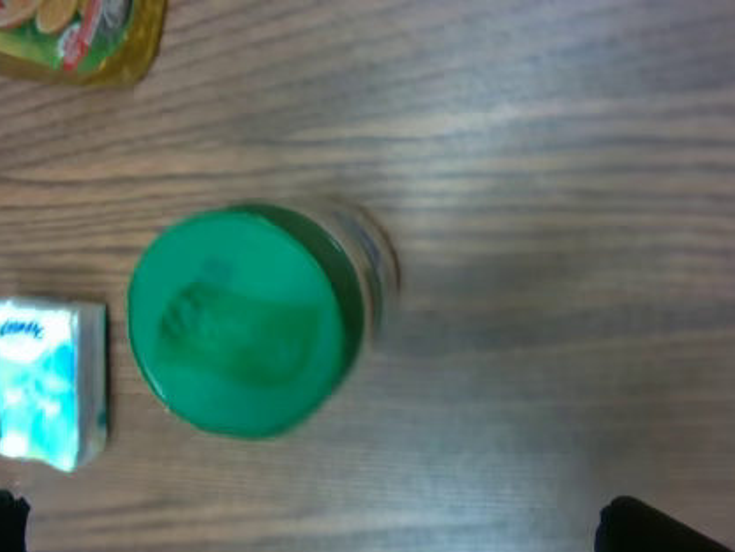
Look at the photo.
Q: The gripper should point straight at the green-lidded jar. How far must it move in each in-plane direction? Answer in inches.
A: Left: 0.7 inches, then up: 0.5 inches.
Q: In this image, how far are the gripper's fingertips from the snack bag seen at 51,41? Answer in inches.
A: 7.1 inches.
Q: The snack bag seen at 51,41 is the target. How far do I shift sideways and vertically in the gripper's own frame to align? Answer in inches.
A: Left: 3.6 inches, then up: 3.0 inches.
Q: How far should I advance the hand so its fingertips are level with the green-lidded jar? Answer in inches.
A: 2.8 inches.
